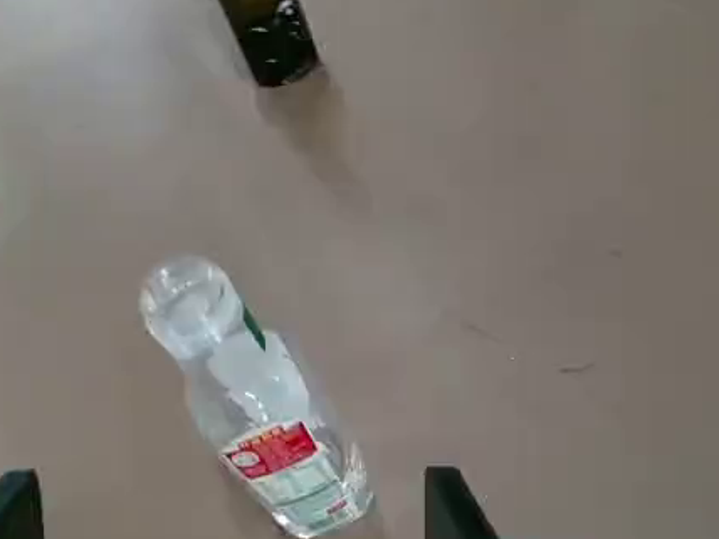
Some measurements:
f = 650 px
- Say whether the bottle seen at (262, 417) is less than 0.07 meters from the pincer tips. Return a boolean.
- False
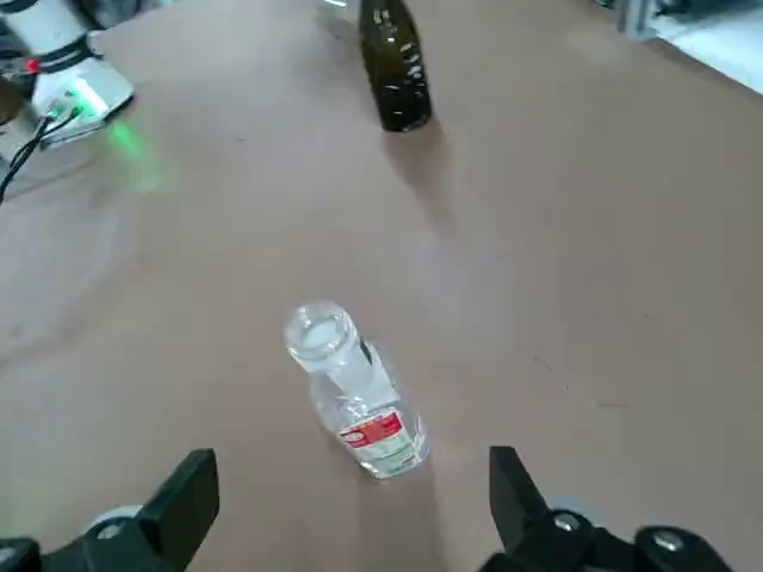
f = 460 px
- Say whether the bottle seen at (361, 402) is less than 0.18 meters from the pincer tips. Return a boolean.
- True
